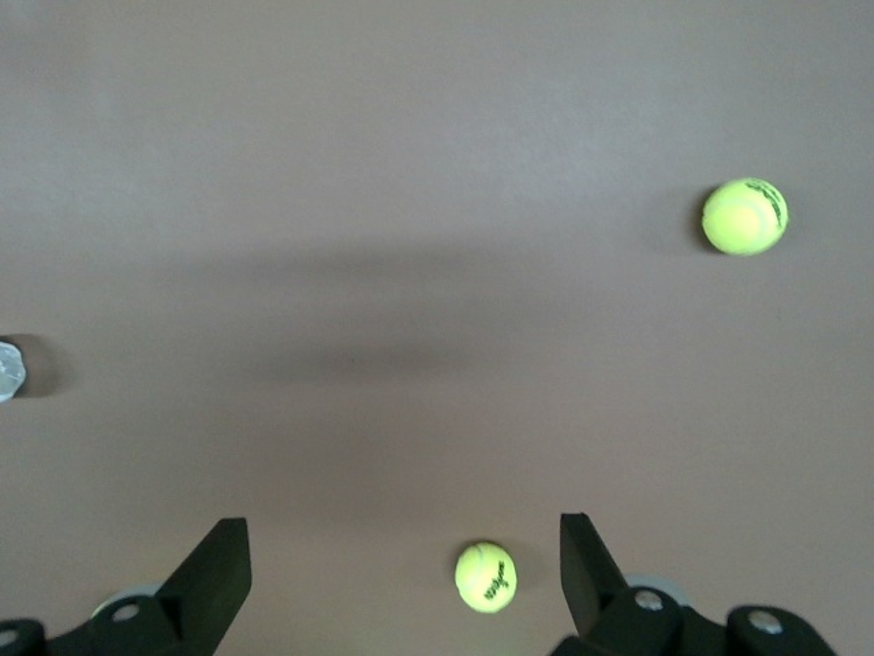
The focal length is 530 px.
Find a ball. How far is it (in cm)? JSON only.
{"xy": [744, 222], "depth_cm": 45.4}
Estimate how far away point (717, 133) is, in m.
0.49
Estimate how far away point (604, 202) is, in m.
0.51
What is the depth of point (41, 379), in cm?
61.0
